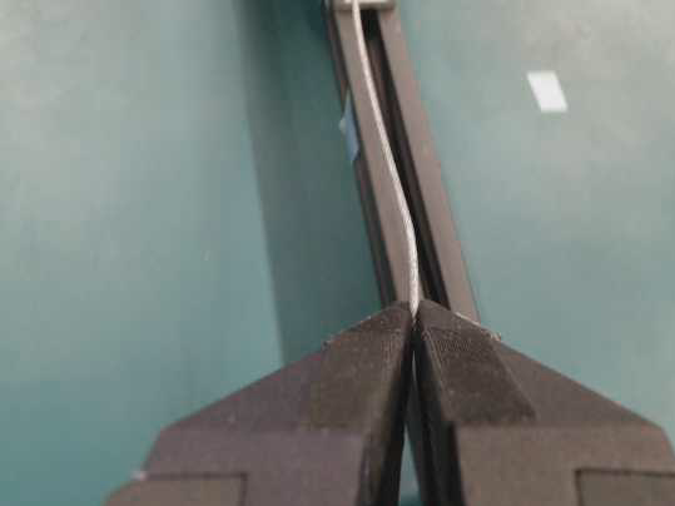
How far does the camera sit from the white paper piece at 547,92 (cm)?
28.8 cm
